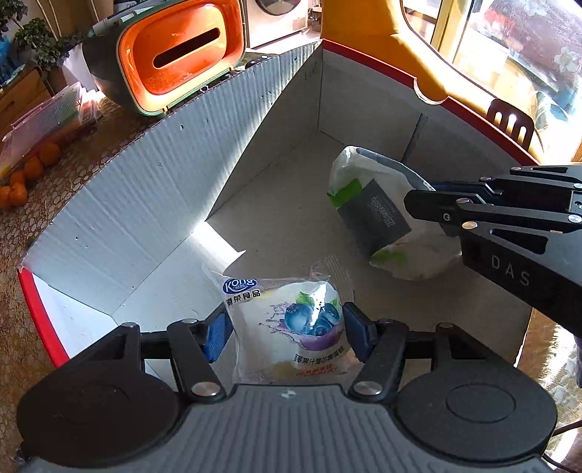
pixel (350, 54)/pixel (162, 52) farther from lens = pixel (162, 52)
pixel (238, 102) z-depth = 18.0 cm
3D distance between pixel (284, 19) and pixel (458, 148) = 190.5 cm
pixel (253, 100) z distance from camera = 19.0 cm
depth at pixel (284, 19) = 145.1 cm
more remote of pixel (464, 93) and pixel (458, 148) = pixel (464, 93)
